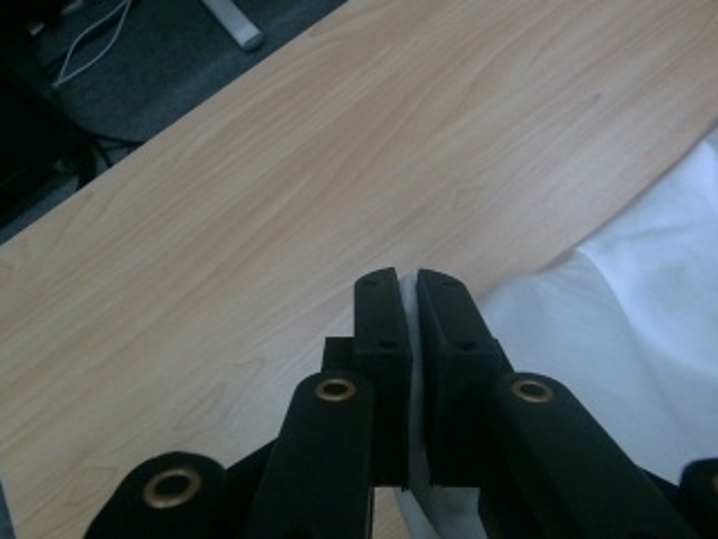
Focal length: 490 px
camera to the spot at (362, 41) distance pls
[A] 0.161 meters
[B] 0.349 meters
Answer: B
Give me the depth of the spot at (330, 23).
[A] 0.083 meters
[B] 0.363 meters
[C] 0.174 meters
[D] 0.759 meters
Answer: B
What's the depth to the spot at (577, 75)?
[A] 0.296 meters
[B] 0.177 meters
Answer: A
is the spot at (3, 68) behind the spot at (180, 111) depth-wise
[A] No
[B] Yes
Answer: A
